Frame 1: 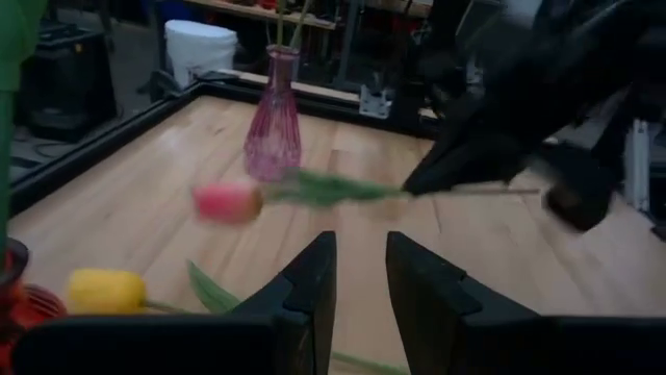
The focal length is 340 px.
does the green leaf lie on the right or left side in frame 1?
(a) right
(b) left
b
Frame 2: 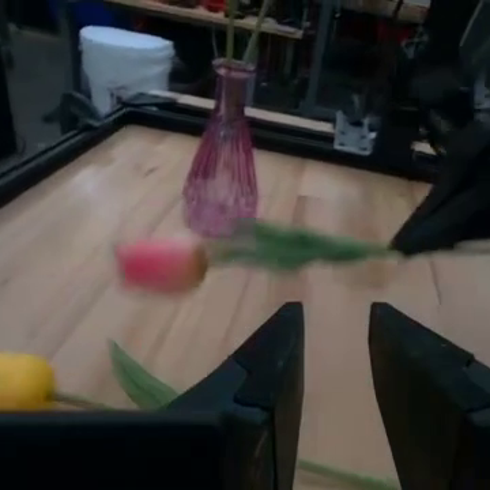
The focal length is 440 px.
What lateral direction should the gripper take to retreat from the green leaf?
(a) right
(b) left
a
